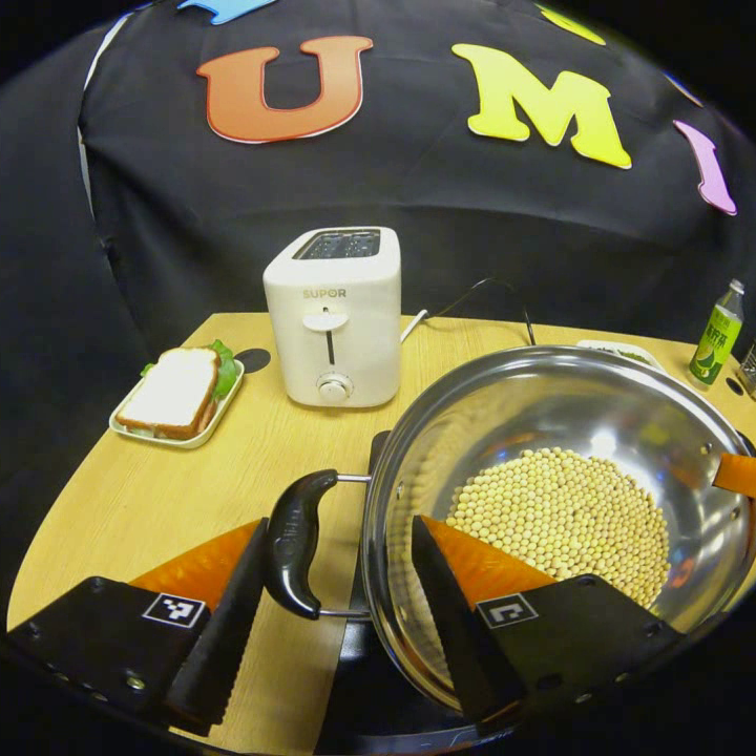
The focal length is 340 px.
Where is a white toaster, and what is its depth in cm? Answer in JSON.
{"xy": [333, 276], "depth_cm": 24.1}
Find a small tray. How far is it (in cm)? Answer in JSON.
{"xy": [192, 442], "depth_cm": 28.1}
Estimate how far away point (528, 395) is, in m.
0.209
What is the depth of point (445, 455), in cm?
19.7
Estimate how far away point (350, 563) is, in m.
0.203
